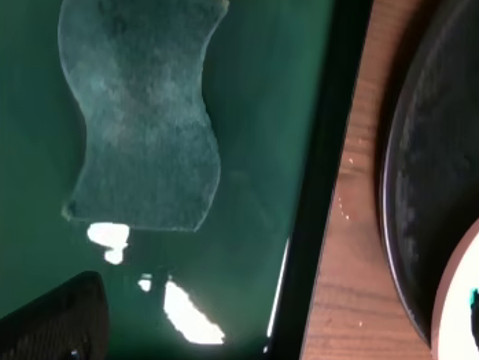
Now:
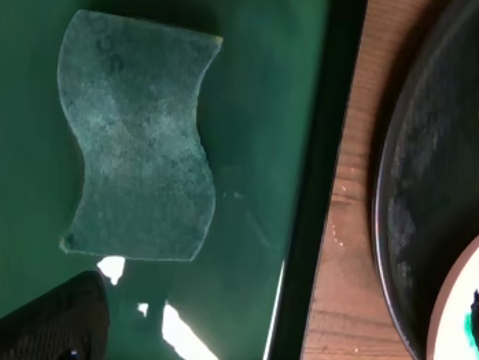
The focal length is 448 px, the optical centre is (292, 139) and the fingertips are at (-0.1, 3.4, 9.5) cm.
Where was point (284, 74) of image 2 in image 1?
[292, 42]
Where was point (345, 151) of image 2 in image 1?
[353, 123]
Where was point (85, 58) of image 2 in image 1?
[87, 19]
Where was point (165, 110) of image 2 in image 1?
[169, 75]
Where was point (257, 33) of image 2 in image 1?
out of view
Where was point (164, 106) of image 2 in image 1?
[169, 71]
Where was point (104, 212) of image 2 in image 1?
[108, 179]
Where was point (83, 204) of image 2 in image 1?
[85, 170]
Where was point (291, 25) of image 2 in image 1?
out of view
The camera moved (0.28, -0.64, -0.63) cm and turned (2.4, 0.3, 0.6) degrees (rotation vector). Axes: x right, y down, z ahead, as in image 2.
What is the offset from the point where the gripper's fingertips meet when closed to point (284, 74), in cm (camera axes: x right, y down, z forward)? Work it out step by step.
In image 1: (292, 42)
Lens distortion: small
Corrected for the turn = (292, 42) rotated by (-2.4, -0.3, -0.6) degrees = (289, 61)
Parallax in y = 61 - 74 = -13 px
Pixels from centre = 61 - 139 = -78 px
Depth = (focal length × move down - pixels from centre × move ahead) / parallax = (448 × (-0.64) - (-78) × (-0.63)) / (-13) = (-286.72 - 49.14) / (-13) = -335.86 / (-13) = 25.8 cm
Right of the camera = (x - centre x) × depth / focal length = (284 - 292) × 25.8 / 448 = -0.5 cm
Down from the camera = (y - centre y) × depth / focal length = (74 - 139) × 25.8 / 448 = -3.7 cm
Offset = (right, down, depth) - fingertips = (-0.5, -3.7, 25.8) - (-0.1, 3.4, 9.5) = (-0.4, -7.1, 16.3) cm
Would closing now pinch that exact spot? no
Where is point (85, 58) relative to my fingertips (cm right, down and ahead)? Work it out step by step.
In image 1: (87, 19)
Lens distortion: small
Corrected for the turn = (87, 19) rotated by (-2.4, -0.3, -0.6) degrees = (85, 41)
Parallax in y = 41 - 58 = -17 px
Pixels from centre = 41 - 139 = -98 px
Depth = (focal length × move down - pixels from centre × move ahead) / parallax = (448 × (-0.64) - (-98) × (-0.63)) / (-17) = (-286.72 - 61.74) / (-17) = -348.46 / (-17) = 20.5 cm
Right of the camera = (x - centre x) × depth / focal length = (85 - 292) × 20.5 / 448 = -9.5 cm
Down from the camera = (y - centre y) × depth / focal length = (58 - 139) × 20.5 / 448 = -3.7 cm
Offset = (right, down, depth) - fingertips = (-9.5, -3.7, 20.5) - (-0.1, 3.4, 9.5) = (-9.4, -7.1, 11.0) cm
Would closing now pinch that exact spot? no
